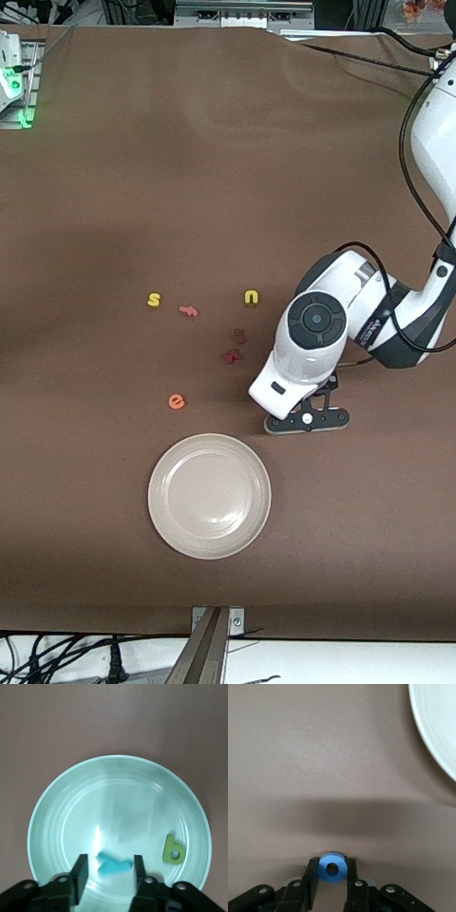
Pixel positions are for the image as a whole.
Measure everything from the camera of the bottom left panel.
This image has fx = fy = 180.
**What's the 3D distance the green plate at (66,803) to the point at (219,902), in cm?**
21.5 cm.

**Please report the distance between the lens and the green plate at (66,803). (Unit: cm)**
21.4 cm.

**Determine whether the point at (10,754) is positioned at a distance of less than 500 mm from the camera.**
Yes.

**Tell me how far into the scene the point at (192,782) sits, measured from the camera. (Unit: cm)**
20.4 cm.

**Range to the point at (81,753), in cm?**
22.0 cm.

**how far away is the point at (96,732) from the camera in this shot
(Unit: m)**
0.216 m.

